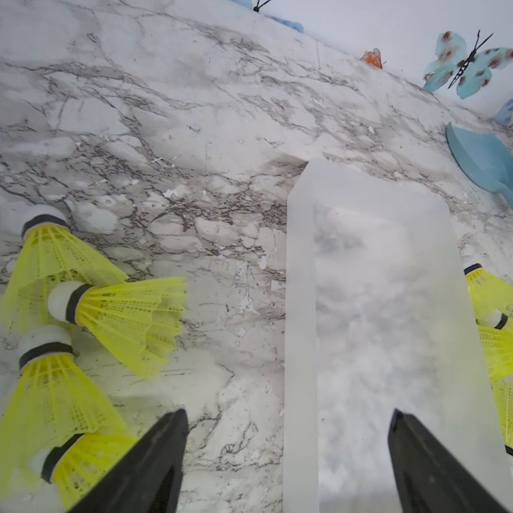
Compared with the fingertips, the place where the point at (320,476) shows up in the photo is lower.
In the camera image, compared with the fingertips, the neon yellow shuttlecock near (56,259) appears higher.
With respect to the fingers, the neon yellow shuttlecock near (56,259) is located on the left.
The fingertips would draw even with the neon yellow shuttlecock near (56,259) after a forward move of 8.8 cm.
